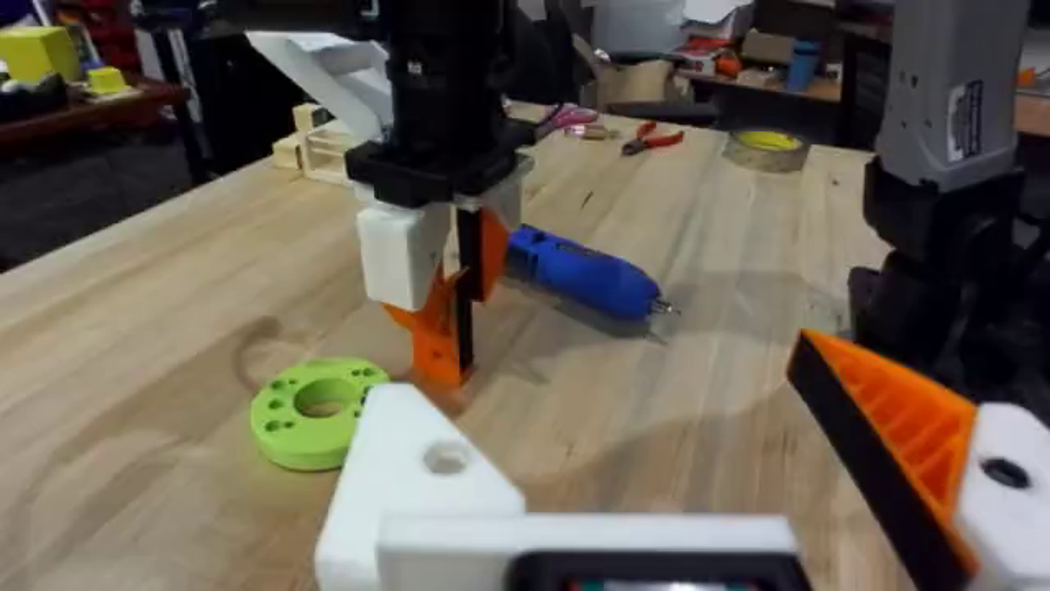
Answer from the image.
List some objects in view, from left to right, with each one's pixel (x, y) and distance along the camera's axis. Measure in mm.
- yellow box: [30, 53], 1290 mm
- yellow box: [107, 79], 1374 mm
- wooden block: [286, 151], 736 mm
- green plastic ring: [305, 417], 360 mm
- wooden block: [307, 117], 762 mm
- wooden block: [324, 148], 713 mm
- pink scissors: [570, 114], 936 mm
- blue rotary tool: [612, 286], 468 mm
- red pliers: [643, 142], 836 mm
- cardboard box: [653, 81], 1583 mm
- tape roll: [758, 150], 772 mm
- cardboard box: [758, 46], 2113 mm
- blue cup: [806, 54], 1966 mm

